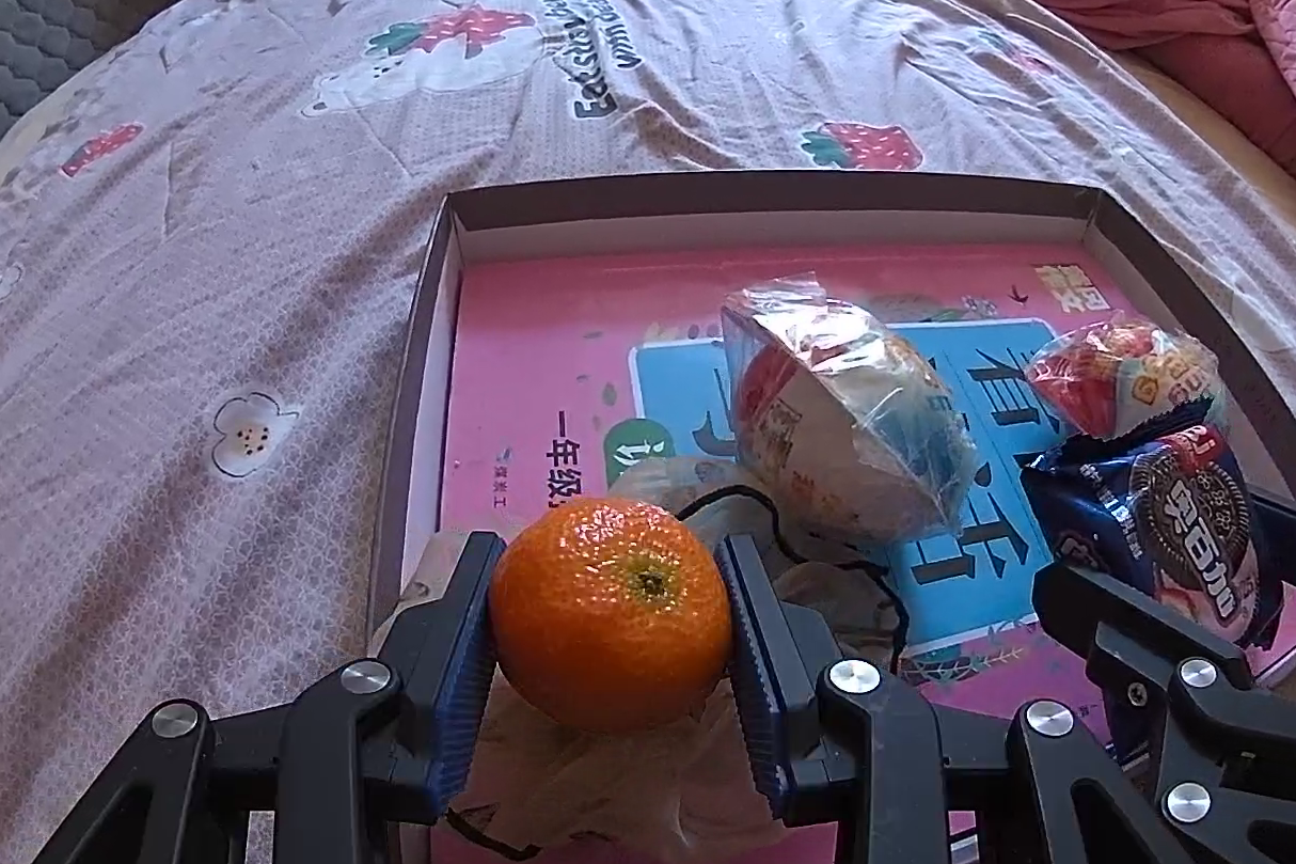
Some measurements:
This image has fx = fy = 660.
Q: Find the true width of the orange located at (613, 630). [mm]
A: That'd be about 36 millimetres.
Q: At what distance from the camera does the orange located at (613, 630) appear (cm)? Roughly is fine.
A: About 9 centimetres from the camera.
